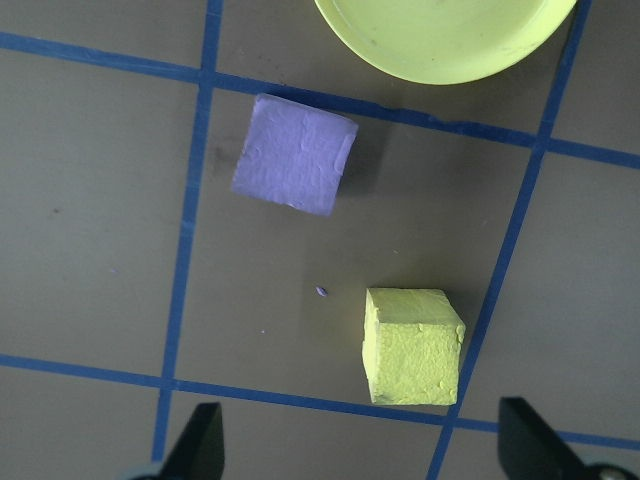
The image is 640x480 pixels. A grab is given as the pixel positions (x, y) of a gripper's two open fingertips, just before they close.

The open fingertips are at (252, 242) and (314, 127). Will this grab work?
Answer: No

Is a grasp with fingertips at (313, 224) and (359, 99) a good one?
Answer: Yes

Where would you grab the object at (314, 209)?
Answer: [[232, 133], [355, 169]]

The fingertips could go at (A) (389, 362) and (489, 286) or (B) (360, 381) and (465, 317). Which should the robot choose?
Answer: B

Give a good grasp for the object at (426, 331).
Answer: [[355, 356], [464, 318]]

